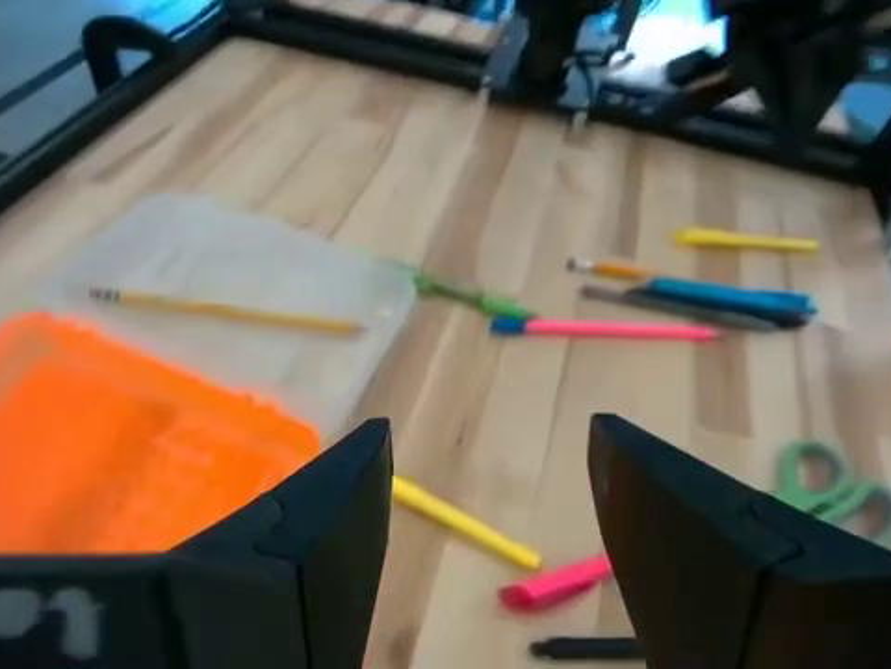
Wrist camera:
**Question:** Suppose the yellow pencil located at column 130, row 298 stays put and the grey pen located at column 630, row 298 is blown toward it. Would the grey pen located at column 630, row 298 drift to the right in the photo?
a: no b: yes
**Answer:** a

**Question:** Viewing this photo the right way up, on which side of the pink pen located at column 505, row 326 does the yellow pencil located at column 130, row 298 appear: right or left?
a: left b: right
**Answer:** a

